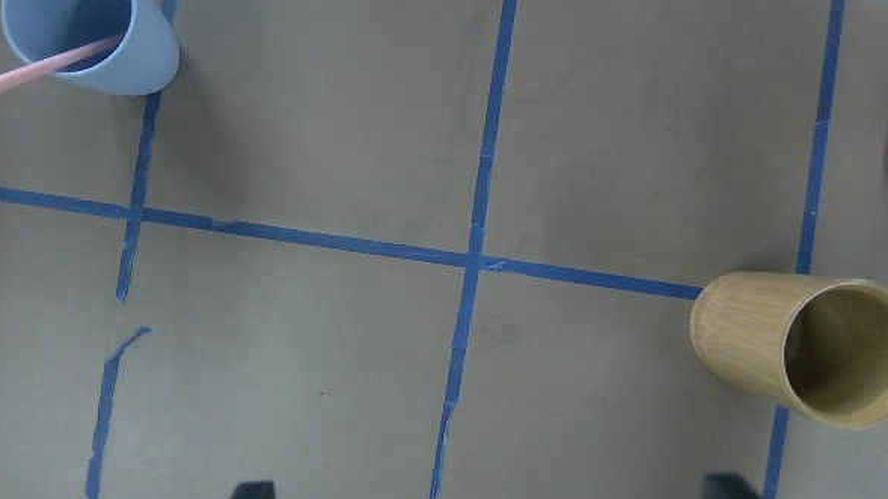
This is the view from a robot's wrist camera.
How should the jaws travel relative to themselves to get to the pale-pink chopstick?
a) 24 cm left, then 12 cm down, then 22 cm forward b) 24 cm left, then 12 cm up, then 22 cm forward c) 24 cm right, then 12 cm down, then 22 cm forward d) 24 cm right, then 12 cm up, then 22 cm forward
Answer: b
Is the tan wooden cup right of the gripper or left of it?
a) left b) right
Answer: b
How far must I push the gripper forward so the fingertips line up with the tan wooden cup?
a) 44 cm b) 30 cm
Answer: b
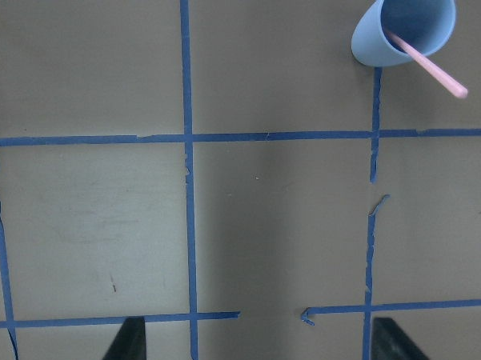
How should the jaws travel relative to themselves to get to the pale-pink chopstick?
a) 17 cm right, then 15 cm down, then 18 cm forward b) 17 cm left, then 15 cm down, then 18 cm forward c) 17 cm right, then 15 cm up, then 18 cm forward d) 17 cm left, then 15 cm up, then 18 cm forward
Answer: c
